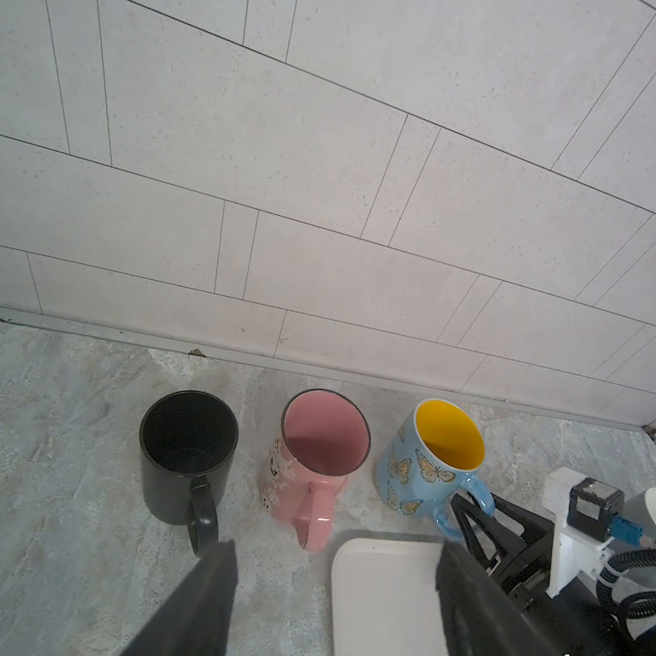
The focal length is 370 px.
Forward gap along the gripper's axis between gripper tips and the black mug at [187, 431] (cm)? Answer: 23.3 cm
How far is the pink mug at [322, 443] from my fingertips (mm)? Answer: 300 mm
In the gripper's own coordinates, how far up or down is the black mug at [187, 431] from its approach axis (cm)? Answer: Down: 14.5 cm
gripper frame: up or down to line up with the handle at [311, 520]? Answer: Down
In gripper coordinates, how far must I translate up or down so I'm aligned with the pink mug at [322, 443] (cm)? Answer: Down: 17.1 cm
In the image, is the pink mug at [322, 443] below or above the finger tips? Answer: Above
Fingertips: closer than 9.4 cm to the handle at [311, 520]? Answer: No
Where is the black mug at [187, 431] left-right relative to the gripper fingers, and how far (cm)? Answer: Left: 14.4 cm
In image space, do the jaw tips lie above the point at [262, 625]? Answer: Yes
